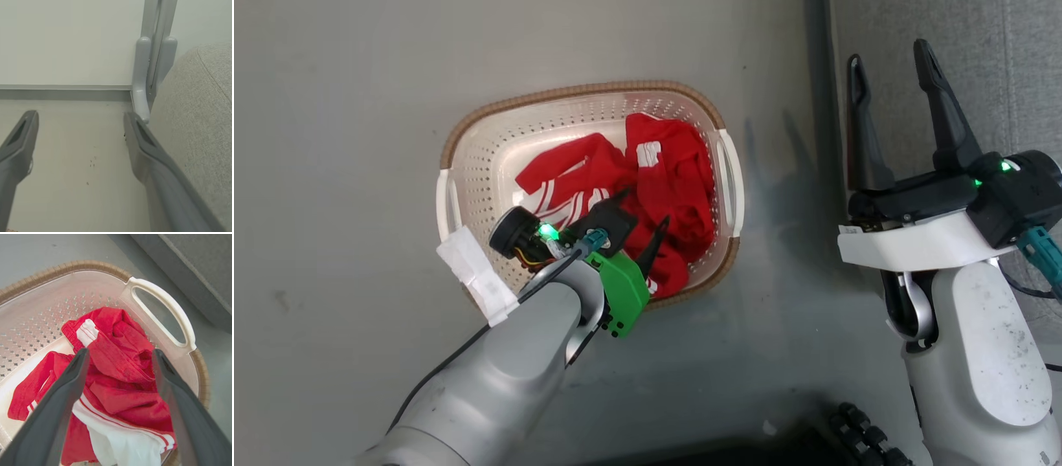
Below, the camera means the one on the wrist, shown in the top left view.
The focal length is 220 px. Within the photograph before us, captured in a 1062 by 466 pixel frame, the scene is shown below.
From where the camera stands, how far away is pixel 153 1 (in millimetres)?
538

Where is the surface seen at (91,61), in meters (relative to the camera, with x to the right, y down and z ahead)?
(-0.074, -0.162, 0.633)

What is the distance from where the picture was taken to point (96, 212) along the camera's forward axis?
0.472 m

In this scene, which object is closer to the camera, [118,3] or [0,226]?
[0,226]

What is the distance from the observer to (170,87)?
1.165 ft

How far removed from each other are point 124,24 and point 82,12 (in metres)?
0.116

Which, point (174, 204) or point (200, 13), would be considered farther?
point (200, 13)

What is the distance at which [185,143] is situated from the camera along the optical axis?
271mm

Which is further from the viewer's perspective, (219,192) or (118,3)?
(118,3)

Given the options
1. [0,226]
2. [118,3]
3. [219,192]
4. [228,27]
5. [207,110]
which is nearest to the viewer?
[0,226]

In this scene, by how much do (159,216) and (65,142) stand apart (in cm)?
55.3

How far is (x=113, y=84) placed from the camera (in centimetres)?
69.2

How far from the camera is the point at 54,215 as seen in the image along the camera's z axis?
45.5 cm

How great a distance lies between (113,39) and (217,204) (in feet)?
1.616

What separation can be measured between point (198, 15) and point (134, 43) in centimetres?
16.7

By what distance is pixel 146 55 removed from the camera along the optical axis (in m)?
0.618

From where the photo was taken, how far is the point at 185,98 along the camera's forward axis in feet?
0.987

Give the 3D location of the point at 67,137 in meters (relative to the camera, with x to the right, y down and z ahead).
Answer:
(-0.140, 0.064, 0.615)

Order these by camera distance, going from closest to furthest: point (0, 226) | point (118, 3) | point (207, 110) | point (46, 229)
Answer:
point (0, 226) → point (207, 110) → point (46, 229) → point (118, 3)

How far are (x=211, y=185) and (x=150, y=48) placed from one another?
476 millimetres

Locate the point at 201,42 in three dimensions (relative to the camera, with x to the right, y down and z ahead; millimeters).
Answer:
(226, -199, 615)

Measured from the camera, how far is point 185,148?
0.268 m

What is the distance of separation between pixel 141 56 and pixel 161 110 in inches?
11.59
